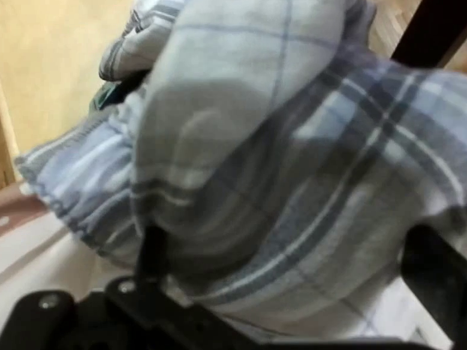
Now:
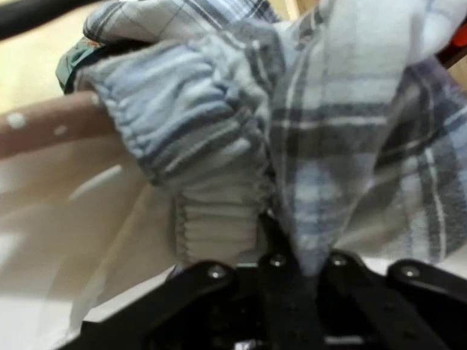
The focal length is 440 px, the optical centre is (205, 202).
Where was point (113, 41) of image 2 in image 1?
[124, 77]
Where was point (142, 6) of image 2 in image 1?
[137, 38]
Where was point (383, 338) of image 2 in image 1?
on the gripper
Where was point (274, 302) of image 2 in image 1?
on the gripper
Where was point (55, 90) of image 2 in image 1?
hidden
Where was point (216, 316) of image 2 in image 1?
on the gripper
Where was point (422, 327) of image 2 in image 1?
on the gripper
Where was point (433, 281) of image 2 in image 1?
on the gripper
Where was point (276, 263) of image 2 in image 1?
on the gripper
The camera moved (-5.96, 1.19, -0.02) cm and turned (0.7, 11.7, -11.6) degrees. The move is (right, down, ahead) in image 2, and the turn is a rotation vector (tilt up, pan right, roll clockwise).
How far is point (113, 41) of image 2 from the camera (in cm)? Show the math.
In image 1: (124, 77)
Lens distortion: small
With the camera's turn undone = (124, 77) rotated by (-0.7, -11.7, 11.6) degrees = (56, 52)
Disparity in x = 56 − 113 = -57 px
Pixels from centre = 56 − 205 = -149 px
Depth = (focal length × move right − pixels from centre × move ahead) / disparity = (440 × (-5.96) − (-149) × (-0.02)) / (-57) = (-2622.4 − 2.98) / (-57) = -2625.38 / (-57) = 46.1 cm
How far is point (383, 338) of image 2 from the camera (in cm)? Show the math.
In image 1: it moves with the camera, so can't triangulate
Depth ≈ 8.9 cm
